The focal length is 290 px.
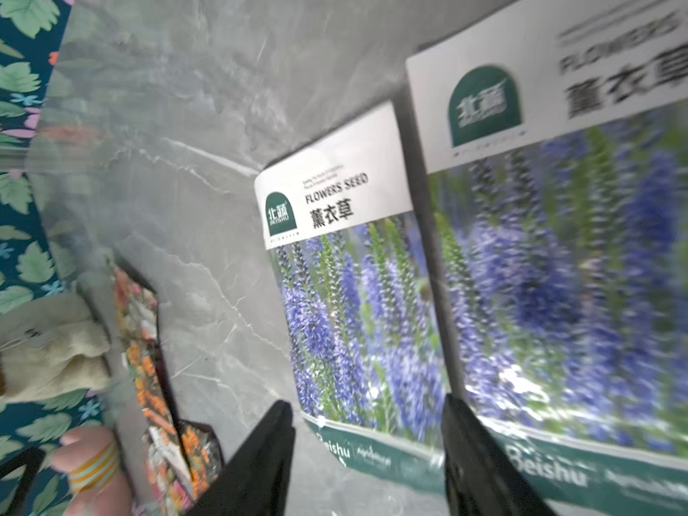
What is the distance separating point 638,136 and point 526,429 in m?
0.11

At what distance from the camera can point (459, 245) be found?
0.12 meters

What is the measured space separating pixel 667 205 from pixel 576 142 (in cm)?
3.0

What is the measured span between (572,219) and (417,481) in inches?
5.39

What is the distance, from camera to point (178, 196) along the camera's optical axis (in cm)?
26.0

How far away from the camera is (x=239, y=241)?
21.7 cm

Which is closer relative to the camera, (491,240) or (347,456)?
(491,240)

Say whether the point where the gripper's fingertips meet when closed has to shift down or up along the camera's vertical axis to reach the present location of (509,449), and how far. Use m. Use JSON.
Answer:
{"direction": "down", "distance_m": 0.029}

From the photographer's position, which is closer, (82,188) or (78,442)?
(82,188)

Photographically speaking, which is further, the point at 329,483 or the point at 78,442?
the point at 78,442

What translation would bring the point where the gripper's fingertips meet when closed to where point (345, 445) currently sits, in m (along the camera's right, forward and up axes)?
(-0.007, 0.078, -0.054)

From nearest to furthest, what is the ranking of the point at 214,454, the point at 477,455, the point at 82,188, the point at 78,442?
the point at 477,455, the point at 214,454, the point at 82,188, the point at 78,442

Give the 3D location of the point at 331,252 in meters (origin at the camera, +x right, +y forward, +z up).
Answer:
(-0.006, 0.153, 0.003)

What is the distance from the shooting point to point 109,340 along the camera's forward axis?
479mm

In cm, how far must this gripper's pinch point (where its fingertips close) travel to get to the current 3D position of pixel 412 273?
6.0

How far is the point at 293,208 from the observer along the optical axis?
0.544 ft

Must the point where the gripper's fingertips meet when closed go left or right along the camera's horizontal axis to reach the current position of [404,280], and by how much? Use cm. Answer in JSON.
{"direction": "right", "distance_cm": 2.0}

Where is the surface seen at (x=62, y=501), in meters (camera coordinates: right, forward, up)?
(-0.564, 0.608, -0.454)

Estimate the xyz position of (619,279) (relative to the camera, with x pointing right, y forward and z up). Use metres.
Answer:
(0.091, 0.092, -0.007)

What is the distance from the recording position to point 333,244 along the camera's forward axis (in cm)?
15.1

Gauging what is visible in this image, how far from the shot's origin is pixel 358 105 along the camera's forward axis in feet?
0.45

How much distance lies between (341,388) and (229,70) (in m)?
0.20

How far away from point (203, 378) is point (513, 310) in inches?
11.64

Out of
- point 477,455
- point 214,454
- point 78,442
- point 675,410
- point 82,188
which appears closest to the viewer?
point 477,455

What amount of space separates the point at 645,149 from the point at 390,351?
11.6 cm

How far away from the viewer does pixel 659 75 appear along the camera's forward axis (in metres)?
0.08

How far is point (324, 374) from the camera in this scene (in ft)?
0.57
